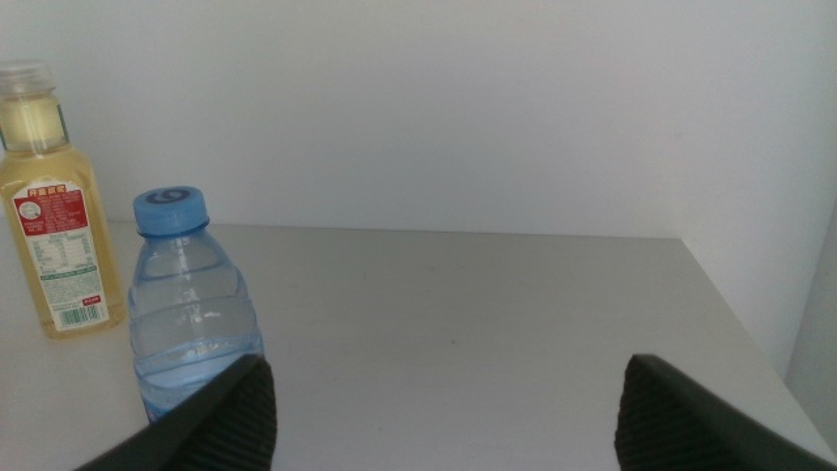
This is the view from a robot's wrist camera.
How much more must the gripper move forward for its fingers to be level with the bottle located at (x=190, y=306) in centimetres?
16.2 centimeters
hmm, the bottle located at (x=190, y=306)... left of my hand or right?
left
